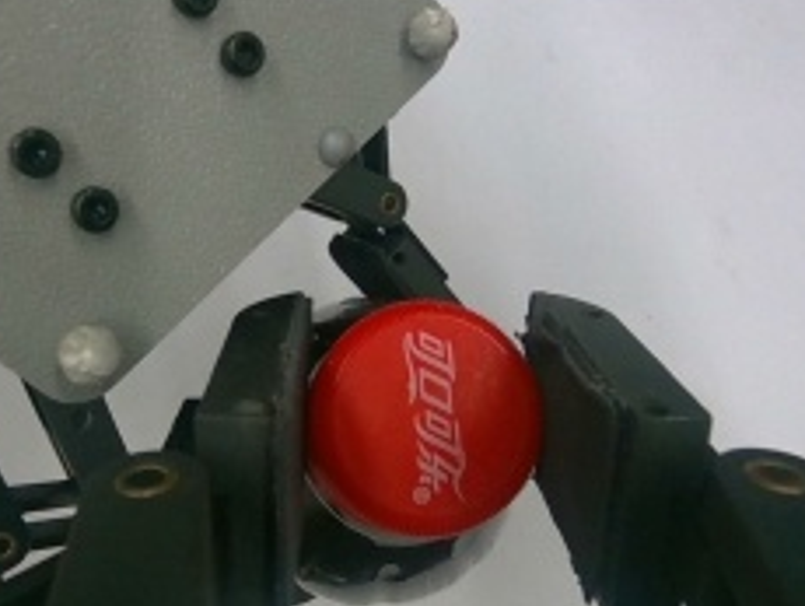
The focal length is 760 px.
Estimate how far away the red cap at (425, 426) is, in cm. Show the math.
Real size ≈ 3.3 cm
Endpoints: (425, 303), (425, 537)
Size in pixels = 537 − 303 = 234 px
Distance = focal length × real size / size in pixels = 760 × 3.3 / 234 = 10.7 cm
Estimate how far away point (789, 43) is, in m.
0.340
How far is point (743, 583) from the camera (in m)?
0.075
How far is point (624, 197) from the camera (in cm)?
32.0
